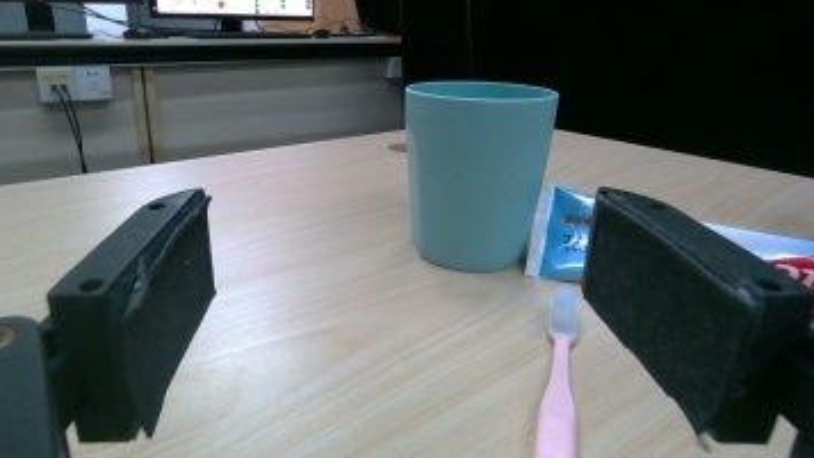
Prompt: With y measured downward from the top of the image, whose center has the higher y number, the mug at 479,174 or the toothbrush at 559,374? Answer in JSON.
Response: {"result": "the toothbrush"}

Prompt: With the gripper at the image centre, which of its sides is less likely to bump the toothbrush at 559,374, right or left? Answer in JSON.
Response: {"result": "left"}

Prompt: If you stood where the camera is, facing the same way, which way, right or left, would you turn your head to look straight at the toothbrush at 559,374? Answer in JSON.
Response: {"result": "right"}

